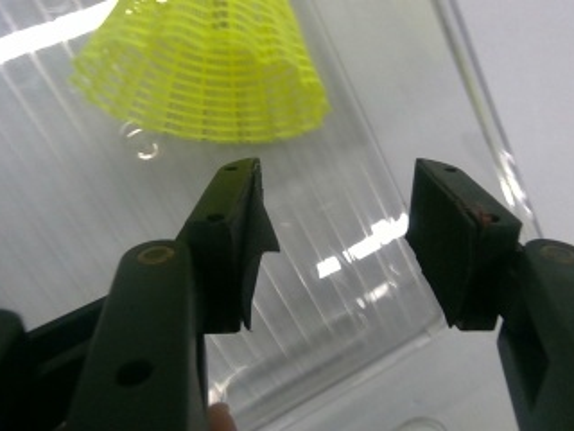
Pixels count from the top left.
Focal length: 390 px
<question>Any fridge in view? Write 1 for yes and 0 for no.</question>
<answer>0</answer>
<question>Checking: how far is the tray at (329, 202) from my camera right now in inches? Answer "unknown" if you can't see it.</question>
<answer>6.0</answer>
